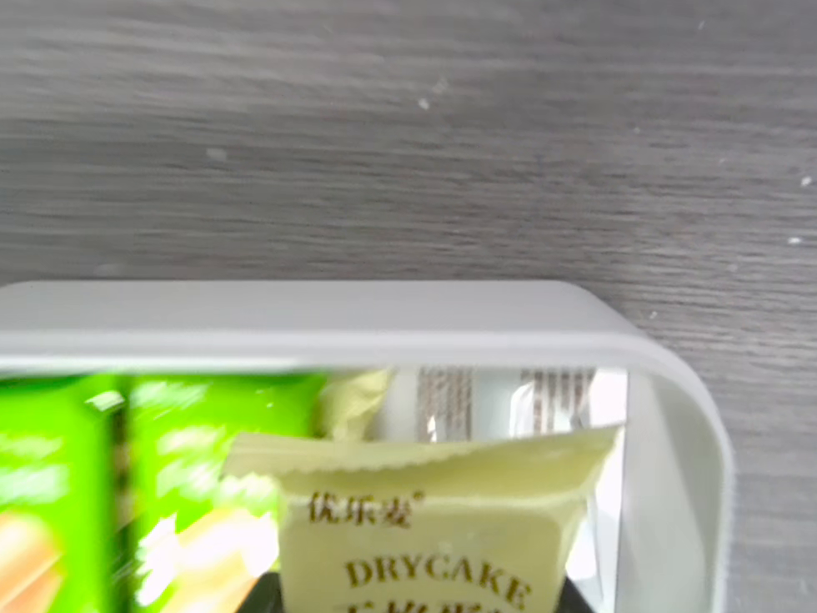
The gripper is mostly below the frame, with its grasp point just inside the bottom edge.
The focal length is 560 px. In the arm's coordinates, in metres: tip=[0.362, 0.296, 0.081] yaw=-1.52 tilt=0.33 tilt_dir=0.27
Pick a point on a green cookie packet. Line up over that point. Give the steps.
Green cookie packet: at (206, 520)
Spot straight below the gripper: (435, 597)
Gap right in the image ≈ -0.054 m
Gap up in the image ≈ -0.005 m, ignoring height (the point only appears above the landing spot because of the viewpoint)
Image right, in the arm's axes = (cos(yaw), sin(yaw)) = (cos(-1.52), sin(-1.52)) = (0.051, -0.999)
Image up, in the arm's axes = (-sin(yaw), cos(yaw)) = (0.999, 0.051)
Move = gap right × image right + gap up × image up = -0.054 × (0.051, -0.999) + (-0.005) × (0.999, 0.051) = (-0.008, 0.054) m
New position = tip + move = (0.362, 0.296) + (-0.008, 0.054) = (0.354, 0.350) m
Length of the move = √((-0.008)² + 0.054²) = 0.055 m
Lined up already (within 0.02 m)? 0.055 ≥ 0.02, so no
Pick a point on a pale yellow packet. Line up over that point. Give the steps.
Pale yellow packet: at (428, 537)
Spot straight below the gripper: (435, 597)
Gap right in the image ≈ 0.000 m
Gap up in the image ≈ 0.024 m
Image right, in the arm's axes = (cos(yaw), sin(yaw)) = (cos(-1.52), sin(-1.52)) = (0.051, -0.999)
Image up, in the arm's axes = (-sin(yaw), cos(yaw)) = (0.999, 0.051)
Move = gap right × image right + gap up × image up = 0.000 × (0.051, -0.999) + 0.024 × (0.999, 0.051) = (0.024, 0.001) m
New position = tip + move = (0.362, 0.296) + (0.024, 0.001) = (0.386, 0.297) m
Length of the move = √(0.024² + 0.001²) = 0.024 m
Lined up already (within 0.02 m)? 0.024 ≥ 0.02, so no
